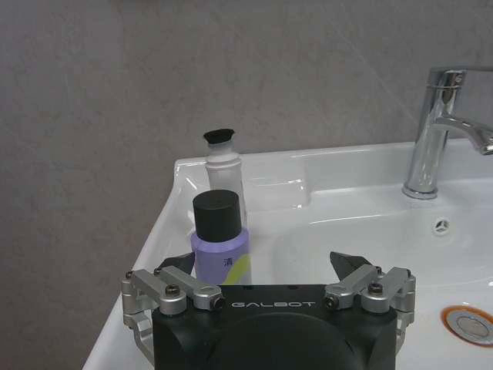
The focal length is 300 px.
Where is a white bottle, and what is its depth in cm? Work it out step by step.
Pixel: (223, 162)
Opposite edges: (209, 180), (241, 177)
Size in pixels = √((241 − 209)² + (180 − 177)²) = 32 px
Real size ≈ 3.4 cm
Distance from the camera = focal length × real size ÷ size in pixels = 300 × 3.4 ÷ 32 = 31.9 cm
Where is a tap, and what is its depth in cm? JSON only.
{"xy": [439, 119], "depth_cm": 41.7}
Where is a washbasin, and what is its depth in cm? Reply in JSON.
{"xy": [317, 202], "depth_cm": 48.8}
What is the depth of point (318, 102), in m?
0.494
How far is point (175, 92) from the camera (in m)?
0.479
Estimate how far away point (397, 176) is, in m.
0.516
